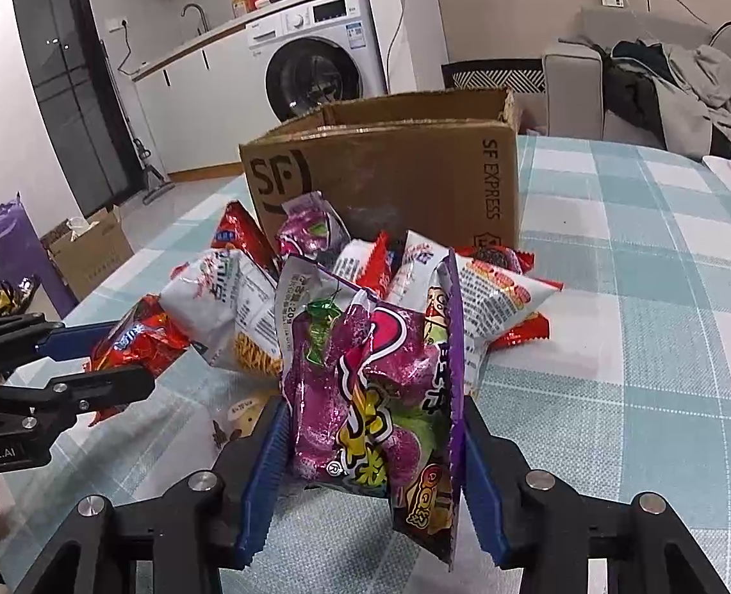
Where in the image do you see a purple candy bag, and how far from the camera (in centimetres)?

(x=371, y=399), 10.5 centimetres

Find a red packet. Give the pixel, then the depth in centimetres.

(x=134, y=341), 17.8 centimetres

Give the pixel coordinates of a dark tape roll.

I can't spot any dark tape roll.

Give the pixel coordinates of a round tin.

No round tin in view, so I can't say.

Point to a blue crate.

I don't see the blue crate anywhere in the frame.

